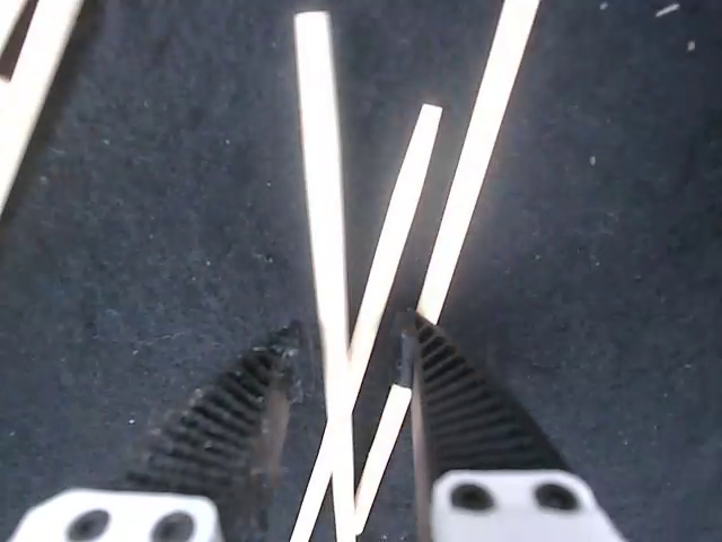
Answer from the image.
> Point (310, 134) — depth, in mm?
about 105 millimetres
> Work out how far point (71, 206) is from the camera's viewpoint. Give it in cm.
about 11.3 centimetres
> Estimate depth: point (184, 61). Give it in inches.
about 3.9 inches
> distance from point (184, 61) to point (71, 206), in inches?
about 1.7 inches
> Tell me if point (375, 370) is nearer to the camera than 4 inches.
no
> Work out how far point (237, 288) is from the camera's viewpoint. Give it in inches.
about 4.8 inches
